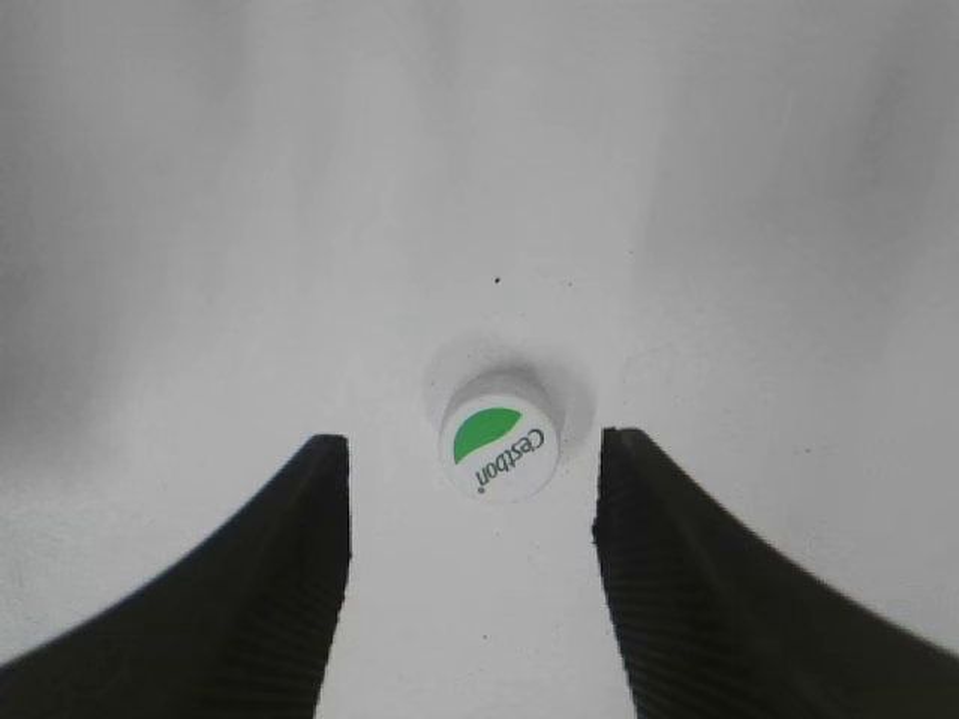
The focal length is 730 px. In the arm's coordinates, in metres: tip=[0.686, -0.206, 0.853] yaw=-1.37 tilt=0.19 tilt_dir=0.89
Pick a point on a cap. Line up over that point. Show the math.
Cap: pixel (504, 438)
Going straight down, the gripper lands at: (503, 358)
Gap right in the image: about 0.001 m
Gap up in the image: about -0.017 m
Image right, in the arm's axes = (cos(yaw), sin(yaw)) = (cos(-1.37), sin(-1.37)) = (0.199, -0.980)
Image up, in the arm's axes = (-sin(yaw), cos(yaw)) = (0.980, 0.199)
Move = gap right * image right + gap up * image up = 0.001 * (0.199, -0.980) + (-0.017) * (0.980, 0.199) = (-0.016, -0.004) m
New position = tip + move = (0.686, -0.206) + (-0.016, -0.004) = (0.670, -0.210) m
Length of the move = sqrt((-0.016)^2 + (-0.004)^2) = 0.016 m
Lined up to begin with (within 0.02 m)? 0.016 < 0.02, so yes
